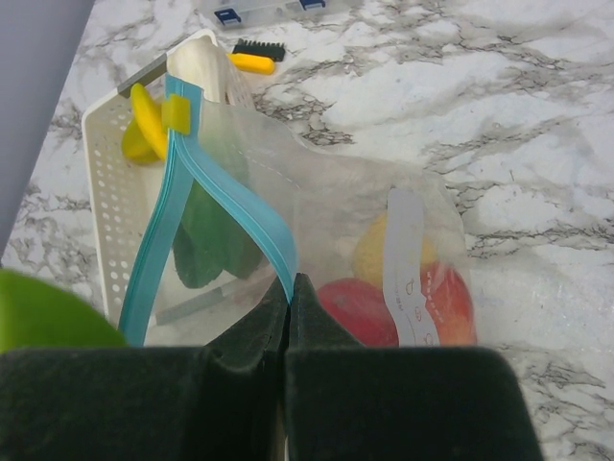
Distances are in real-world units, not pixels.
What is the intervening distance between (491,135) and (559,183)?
0.243ft

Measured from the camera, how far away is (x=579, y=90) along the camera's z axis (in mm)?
337

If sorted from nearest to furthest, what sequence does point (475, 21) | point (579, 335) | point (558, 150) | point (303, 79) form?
point (579, 335), point (558, 150), point (475, 21), point (303, 79)

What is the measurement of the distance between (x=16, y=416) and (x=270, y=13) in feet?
1.76

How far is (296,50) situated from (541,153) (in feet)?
0.99

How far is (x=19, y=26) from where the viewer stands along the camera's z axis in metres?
0.62

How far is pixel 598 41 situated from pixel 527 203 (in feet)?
0.53

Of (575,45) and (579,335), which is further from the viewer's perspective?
(575,45)

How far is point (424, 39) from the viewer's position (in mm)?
404

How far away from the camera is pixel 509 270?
0.33 m

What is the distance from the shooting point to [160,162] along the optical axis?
511mm

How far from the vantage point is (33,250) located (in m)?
0.59

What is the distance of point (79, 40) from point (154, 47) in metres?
0.25

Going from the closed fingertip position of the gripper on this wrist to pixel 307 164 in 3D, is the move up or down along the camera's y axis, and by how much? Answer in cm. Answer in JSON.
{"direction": "up", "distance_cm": 9.3}

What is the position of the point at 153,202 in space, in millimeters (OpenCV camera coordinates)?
(-210, -41, 508)

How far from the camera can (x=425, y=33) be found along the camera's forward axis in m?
0.41

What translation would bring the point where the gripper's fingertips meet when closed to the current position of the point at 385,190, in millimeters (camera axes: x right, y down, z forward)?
(82, -61, 228)

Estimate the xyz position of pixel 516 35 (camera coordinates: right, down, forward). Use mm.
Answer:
(205, -195, 368)

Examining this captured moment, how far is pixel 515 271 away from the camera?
12.93 inches

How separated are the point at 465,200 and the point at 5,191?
2.405 ft

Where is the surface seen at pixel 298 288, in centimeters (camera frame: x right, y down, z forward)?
(-0.4, 1.8, 12.5)

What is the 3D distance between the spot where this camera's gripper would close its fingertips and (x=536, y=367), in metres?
0.27

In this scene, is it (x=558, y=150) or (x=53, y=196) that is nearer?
(x=558, y=150)

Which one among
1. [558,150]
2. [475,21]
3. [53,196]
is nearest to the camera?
[558,150]

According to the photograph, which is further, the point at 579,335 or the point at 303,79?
the point at 303,79

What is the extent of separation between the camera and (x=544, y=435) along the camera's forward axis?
298 mm

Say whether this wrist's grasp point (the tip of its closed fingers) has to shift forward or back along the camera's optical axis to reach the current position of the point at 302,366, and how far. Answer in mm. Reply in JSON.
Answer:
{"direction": "back", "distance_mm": 116}
